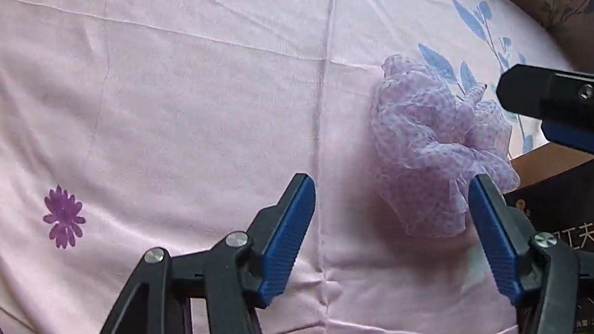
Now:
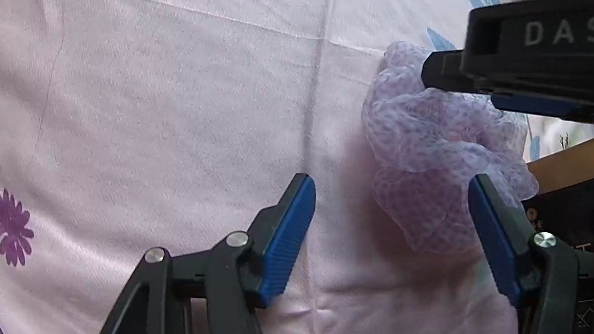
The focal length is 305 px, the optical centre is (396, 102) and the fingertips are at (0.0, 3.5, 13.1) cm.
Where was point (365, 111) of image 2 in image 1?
[371, 115]
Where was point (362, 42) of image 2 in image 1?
[359, 60]
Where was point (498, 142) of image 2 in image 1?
[484, 141]
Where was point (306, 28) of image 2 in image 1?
[311, 51]
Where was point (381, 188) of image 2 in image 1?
[381, 180]
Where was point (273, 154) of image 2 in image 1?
[290, 152]
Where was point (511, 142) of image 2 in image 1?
[495, 141]
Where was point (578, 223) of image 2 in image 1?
[561, 209]
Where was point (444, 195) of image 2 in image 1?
[436, 188]
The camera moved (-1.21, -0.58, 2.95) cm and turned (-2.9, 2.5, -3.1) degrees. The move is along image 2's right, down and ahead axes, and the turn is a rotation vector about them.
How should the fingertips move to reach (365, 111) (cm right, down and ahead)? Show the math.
In image 1: (371, 115)
Lens distortion: small
Corrected for the turn = (371, 115) rotated by (2.9, -2.5, 3.1) degrees = (357, 98)
Disparity in y = 98 - 111 = -13 px
Pixels from centre = 98 - 102 = -4 px
Depth = (focal length × move down - pixels from centre × move ahead) / disparity = (305 × (-0.58) - (-4) × 2.95) / (-13) = (-176.9 - (-11.8)) / (-13) = -165.1 / (-13) = 12.7 cm
Right of the camera = (x - centre x) × depth / focal length = (365 - 396) × 12.7 / 305 = -1.3 cm
Down from the camera = (y - centre y) × depth / focal length = (111 - 102) × 12.7 / 305 = 0.4 cm
From the fingertips = (right, down, depth) - fingertips = (-1.3, 0.4, 12.7) - (0.0, 3.5, 13.1) = (-1.3, -3.1, -0.4) cm
Would closing now pinch that exact spot? no
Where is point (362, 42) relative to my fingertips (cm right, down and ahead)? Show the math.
In image 1: (359, 60)
Lens distortion: small
Corrected for the turn = (359, 60) rotated by (2.9, -2.5, 3.1) degrees = (348, 42)
Disparity in x = 348 - 362 = -14 px
Pixels from centre = 348 - 396 = -48 px
Depth = (focal length × move right - pixels from centre × move ahead) / disparity = (305 × (-1.21) - (-48) × 2.95) / (-14) = (-369.05 - (-141.6)) / (-14) = -227.45 / (-14) = 16.2 cm
Right of the camera = (x - centre x) × depth / focal length = (362 - 396) × 16.2 / 305 = -1.8 cm
Down from the camera = (y - centre y) × depth / focal length = (42 - 102) × 16.2 / 305 = -3.2 cm
From the fingertips = (right, down, depth) - fingertips = (-1.8, -3.2, 16.2) - (0.0, 3.5, 13.1) = (-1.8, -6.7, 3.1) cm
Would closing now pinch that exact spot? no
